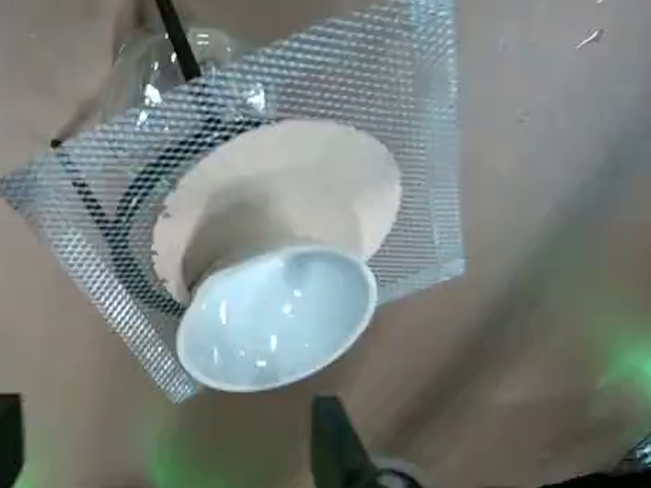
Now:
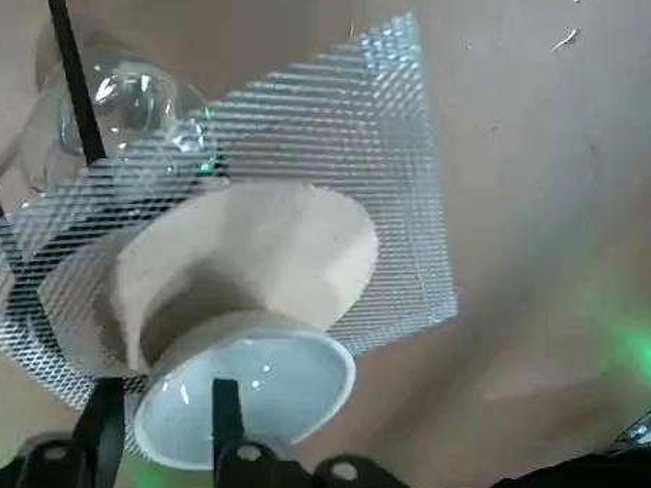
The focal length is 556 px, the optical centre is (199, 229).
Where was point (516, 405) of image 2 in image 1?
[524, 411]
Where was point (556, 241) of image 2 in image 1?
[571, 240]
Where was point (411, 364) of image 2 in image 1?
[427, 358]
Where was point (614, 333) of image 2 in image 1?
[623, 341]
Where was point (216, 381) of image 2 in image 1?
moved
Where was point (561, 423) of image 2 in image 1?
[567, 434]
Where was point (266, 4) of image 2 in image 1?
out of view
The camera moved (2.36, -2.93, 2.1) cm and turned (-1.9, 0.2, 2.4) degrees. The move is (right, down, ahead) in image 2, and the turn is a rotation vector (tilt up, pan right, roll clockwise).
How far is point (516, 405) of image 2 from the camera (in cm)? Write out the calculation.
Match in image 1: (524, 411)
Lens distortion: small
With the camera's turn undone = (524, 411) rotated by (1.9, -0.2, -2.4) degrees = (525, 377)
Parallax in y = 377 − 405 = -28 px
Pixels from centre = 377 − 229 = 148 px
Depth = (focal length × move down − pixels from centre × move ahead) / parallax = (556 × (-2.93) − 148 × 2.1) / (-28) = (-1629.08 − 310.8) / (-28) = -1939.88 / (-28) = 69.3 cm
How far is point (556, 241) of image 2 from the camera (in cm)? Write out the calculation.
Match in image 1: (571, 240)
Lens distortion: small
With the camera's turn undone = (571, 240) rotated by (1.9, -0.2, -2.4) degrees = (568, 206)
Parallax in y = 206 − 241 = -35 px
Pixels from centre = 206 − 229 = -23 px
Depth = (focal length × move down − pixels from centre × move ahead) / parallax = (556 × (-2.93) − (-23) × 2.1) / (-35) = (-1629.08 − (-48.3)) / (-35) = -1580.78 / (-35) = 45.2 cm
